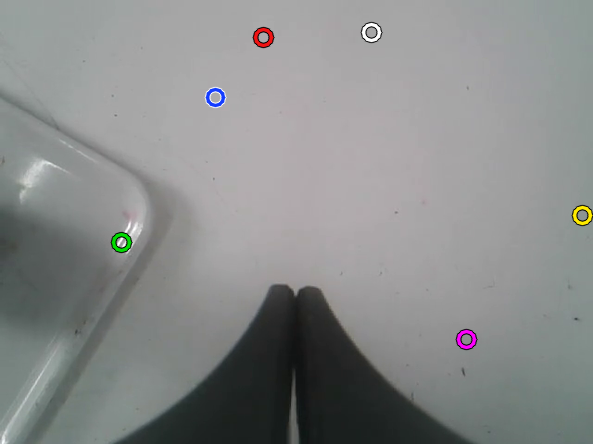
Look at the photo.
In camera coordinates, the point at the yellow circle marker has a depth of 0.29 m.
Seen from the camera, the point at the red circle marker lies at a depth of 0.30 m.
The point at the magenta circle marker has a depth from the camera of 0.28 m.
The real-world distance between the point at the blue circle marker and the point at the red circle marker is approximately 0.05 m.
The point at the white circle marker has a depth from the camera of 0.30 m.
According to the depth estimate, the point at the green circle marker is 0.28 m from the camera.
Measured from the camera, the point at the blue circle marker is 0.30 m away.
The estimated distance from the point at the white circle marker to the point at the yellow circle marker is 0.18 m.
